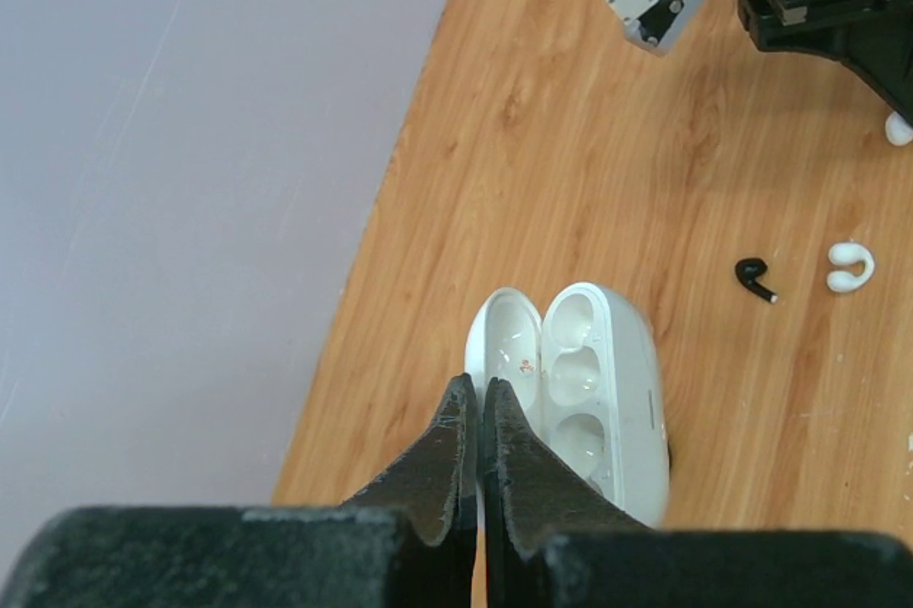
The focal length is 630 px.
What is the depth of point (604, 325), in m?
0.153
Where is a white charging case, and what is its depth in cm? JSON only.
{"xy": [574, 359], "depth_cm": 15.6}
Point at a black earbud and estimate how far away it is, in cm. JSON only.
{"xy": [748, 269], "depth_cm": 37.8}
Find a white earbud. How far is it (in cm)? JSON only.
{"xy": [846, 254], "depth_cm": 34.3}
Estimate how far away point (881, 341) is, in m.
0.330
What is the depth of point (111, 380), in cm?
49.0
